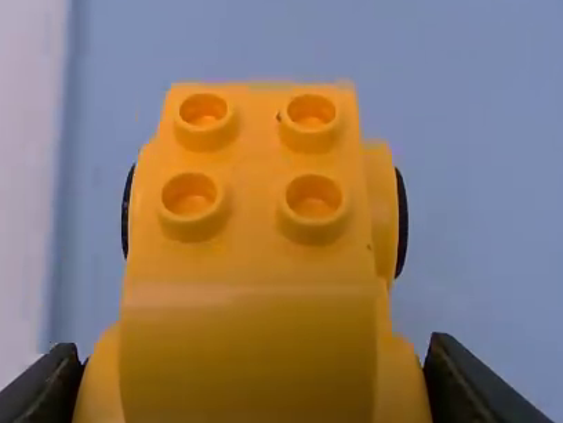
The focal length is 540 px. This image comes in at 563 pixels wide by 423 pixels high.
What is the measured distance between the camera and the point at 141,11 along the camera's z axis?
0.819ft

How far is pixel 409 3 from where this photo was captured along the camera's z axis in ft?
0.900

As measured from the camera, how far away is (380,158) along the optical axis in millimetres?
87

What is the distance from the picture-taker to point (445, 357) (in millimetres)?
87

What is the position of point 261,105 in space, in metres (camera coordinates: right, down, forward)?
(-0.003, -0.017, 0.086)

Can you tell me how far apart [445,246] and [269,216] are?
162 millimetres

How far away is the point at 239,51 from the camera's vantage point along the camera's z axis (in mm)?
247

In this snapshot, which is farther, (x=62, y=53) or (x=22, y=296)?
(x=62, y=53)

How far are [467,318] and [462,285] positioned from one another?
1.3 centimetres

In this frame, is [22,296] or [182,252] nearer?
[182,252]

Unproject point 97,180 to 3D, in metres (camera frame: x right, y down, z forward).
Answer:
(-0.073, -0.012, 0.211)

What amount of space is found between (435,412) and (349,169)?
0.141ft

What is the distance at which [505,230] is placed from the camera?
22.6 centimetres

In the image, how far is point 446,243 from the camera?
0.220 meters

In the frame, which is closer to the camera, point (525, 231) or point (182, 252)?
point (182, 252)

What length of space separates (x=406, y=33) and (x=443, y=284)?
126 mm

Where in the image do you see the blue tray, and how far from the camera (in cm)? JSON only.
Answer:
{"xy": [414, 42], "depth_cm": 26.4}

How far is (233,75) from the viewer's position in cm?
24.1
